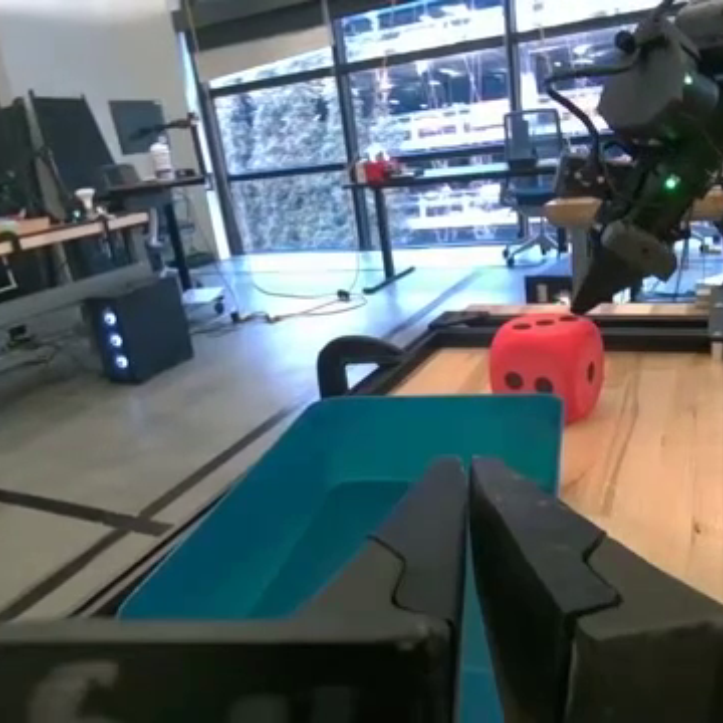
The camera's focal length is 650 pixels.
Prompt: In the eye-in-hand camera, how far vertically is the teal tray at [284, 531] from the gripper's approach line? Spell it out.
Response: Down one hundred ninety-two millimetres.

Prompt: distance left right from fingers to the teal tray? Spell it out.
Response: Left ninety-five millimetres.

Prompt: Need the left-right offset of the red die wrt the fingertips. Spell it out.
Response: Right one hundred two millimetres.

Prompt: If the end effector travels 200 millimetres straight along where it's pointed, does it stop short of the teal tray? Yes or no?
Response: Yes.

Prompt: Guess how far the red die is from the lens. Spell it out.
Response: Five hundred thirty-seven millimetres.

